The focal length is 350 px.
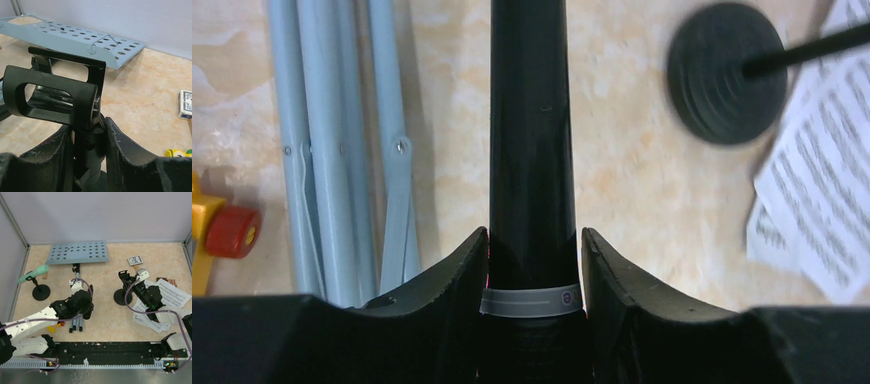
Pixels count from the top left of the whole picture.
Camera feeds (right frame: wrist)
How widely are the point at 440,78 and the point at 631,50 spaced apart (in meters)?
0.139

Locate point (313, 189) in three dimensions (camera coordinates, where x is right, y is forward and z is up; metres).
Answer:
(-0.110, 0.170, 0.001)

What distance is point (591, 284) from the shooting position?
122 millimetres

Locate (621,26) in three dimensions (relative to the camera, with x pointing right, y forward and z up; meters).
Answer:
(0.061, 0.247, 0.119)

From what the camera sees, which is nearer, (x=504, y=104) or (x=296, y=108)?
(x=504, y=104)

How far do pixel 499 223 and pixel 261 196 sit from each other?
0.531 ft

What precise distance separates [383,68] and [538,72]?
10.7 centimetres

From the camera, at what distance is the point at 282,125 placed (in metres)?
0.176

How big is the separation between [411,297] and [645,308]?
0.050 meters

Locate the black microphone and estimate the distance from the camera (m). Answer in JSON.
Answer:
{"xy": [531, 121], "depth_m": 0.111}

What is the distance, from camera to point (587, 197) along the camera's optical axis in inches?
10.20

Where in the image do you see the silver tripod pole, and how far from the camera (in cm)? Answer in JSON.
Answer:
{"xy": [336, 160], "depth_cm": 15.5}

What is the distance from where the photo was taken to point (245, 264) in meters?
0.192

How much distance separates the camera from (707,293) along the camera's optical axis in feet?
1.037

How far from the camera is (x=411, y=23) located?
20.2 cm

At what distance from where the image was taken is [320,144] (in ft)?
0.487

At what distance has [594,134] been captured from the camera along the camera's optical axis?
0.253 metres

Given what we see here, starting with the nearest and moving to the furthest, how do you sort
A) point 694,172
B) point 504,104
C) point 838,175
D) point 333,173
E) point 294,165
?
point 504,104 → point 333,173 → point 294,165 → point 694,172 → point 838,175

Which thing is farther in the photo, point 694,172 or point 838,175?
point 838,175
